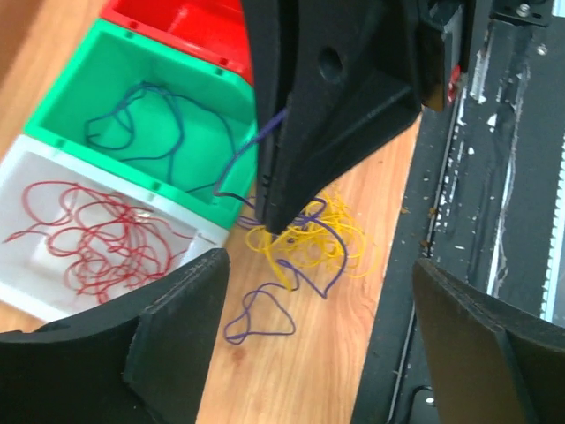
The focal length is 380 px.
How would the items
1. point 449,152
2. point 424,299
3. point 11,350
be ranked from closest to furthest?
point 11,350, point 424,299, point 449,152

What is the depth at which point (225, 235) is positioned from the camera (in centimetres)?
35.3

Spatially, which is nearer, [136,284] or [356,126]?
[356,126]

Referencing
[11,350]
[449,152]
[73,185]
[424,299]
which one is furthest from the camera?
[449,152]

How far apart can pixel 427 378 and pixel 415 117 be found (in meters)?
0.285

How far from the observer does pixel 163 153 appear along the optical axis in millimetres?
404

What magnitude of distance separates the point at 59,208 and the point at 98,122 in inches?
3.58

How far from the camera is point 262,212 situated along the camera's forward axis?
6.08 inches

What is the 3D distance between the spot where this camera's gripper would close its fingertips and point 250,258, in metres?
0.235

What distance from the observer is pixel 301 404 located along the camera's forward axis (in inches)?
13.59

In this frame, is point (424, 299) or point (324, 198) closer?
point (424, 299)

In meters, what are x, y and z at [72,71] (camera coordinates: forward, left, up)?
(0.344, 0.178, 0.120)

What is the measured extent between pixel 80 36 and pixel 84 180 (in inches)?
7.79

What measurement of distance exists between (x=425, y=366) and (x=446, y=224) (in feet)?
0.455

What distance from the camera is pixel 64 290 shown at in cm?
35.1

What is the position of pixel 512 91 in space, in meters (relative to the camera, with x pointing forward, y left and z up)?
(0.395, -0.253, 0.133)

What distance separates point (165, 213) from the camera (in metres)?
0.319

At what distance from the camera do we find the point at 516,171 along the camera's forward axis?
0.375 metres

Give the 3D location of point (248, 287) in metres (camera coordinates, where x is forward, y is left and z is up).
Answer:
(0.372, 0.032, -0.073)

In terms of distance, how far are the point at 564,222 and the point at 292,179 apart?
360 mm

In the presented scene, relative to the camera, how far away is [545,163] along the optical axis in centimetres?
37.4

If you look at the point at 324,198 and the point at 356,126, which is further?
the point at 324,198

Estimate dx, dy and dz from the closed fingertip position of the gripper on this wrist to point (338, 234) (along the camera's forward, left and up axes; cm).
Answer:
(22.7, -4.2, -0.2)

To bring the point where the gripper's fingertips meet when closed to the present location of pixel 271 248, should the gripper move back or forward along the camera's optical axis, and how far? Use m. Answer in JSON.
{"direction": "forward", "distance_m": 0.229}

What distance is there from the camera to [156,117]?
412 millimetres

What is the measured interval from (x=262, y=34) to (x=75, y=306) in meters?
0.295

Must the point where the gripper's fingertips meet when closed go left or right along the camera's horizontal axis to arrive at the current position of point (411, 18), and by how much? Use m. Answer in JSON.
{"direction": "right", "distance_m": 0.021}
